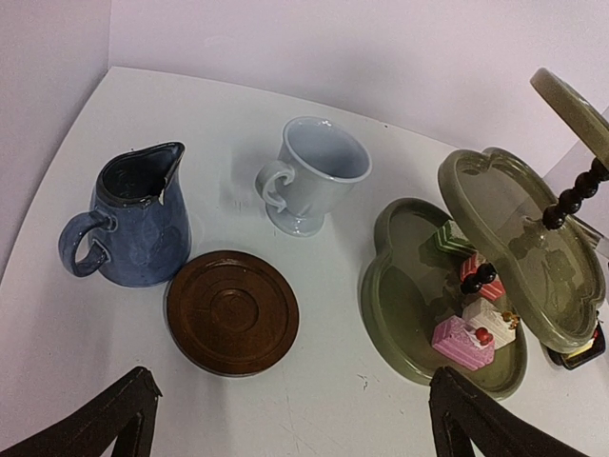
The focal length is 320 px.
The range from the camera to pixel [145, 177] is 9.1 inches.
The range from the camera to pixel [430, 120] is 23.5 inches.
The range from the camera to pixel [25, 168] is 9.1 inches.
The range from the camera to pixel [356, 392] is 9.8 inches.
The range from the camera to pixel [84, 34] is 11.6 inches.
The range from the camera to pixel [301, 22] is 16.7 inches.
